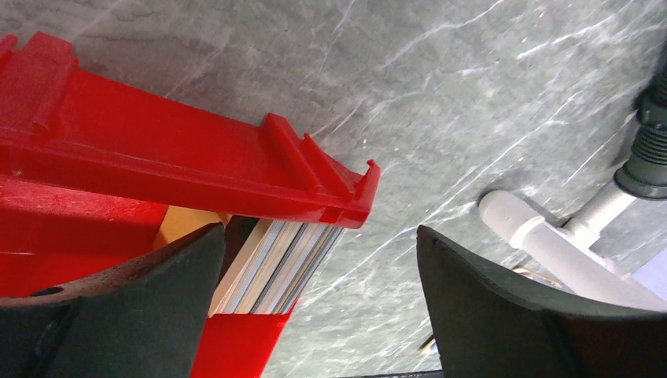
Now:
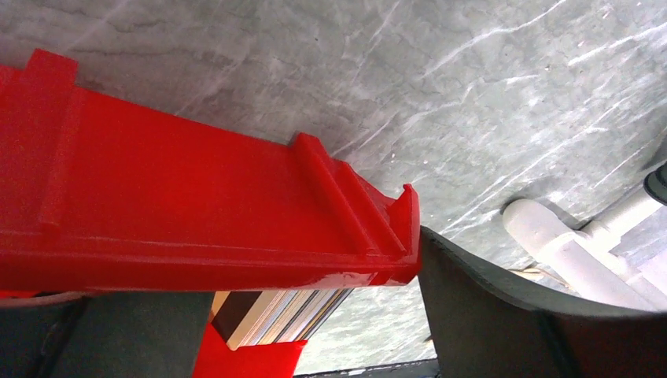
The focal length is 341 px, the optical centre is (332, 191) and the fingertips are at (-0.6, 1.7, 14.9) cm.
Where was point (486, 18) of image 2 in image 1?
[434, 15]
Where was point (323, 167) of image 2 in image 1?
[287, 137]
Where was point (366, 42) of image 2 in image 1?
[330, 33]
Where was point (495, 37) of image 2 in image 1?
[444, 32]
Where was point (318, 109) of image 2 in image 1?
[292, 94]
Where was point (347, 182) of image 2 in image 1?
[309, 150]
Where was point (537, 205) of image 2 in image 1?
[509, 195]
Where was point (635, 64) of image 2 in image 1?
[579, 61]
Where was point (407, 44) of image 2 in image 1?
[366, 36]
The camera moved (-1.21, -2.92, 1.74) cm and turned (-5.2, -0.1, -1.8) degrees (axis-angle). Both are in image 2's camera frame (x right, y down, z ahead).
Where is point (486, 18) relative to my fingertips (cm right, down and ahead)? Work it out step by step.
Match in image 1: (434, 15)
Lens distortion: small
Without the rotation = (434, 15) rotated by (5.2, 0.1, 1.8) degrees = (446, -23)
Parallax in y = -23 − 18 = -41 px
Pixels from centre = -23 − 191 = -214 px
Depth = (focal length × move down − pixels from centre × move ahead) / parallax = (341 × (-2.92) − (-214) × 1.74) / (-41) = (-995.72 − (-372.36)) / (-41) = -623.36 / (-41) = 15.2 cm
Right of the camera ≈ 7.0 cm
Down from the camera ≈ -7.8 cm
Offset = (right, down, depth) − fingertips = (7.0, -7.8, 15.2) − (-0.6, 1.7, 14.9) = (7.6, -9.5, 0.3) cm
Between the fingers? no
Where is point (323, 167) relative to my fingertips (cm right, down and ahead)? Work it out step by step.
Match in image 1: (287, 137)
Lens distortion: small
Without the rotation = (287, 137) rotated by (5.2, 0.1, 1.8) degrees = (289, 103)
Parallax in y = 103 − 167 = -64 px
Pixels from centre = 103 − 191 = -88 px
Depth = (focal length × move down − pixels from centre × move ahead) / parallax = (341 × (-2.92) − (-88) × 1.74) / (-64) = (-995.72 − (-153.12)) / (-64) = -842.6 / (-64) = 13.2 cm
Right of the camera = (x − centre x) × depth / focal length = (323 − 332) × 13.2 / 341 = -0.3 cm
Down from the camera = (y − centre y) × depth / focal length = (167 − 191) × 13.2 / 341 = -0.9 cm
Offset = (right, down, depth) − fingertips = (-0.3, -0.9, 13.2) − (-0.6, 1.7, 14.9) = (0.3, -2.6, -1.7) cm
Between the fingers? no
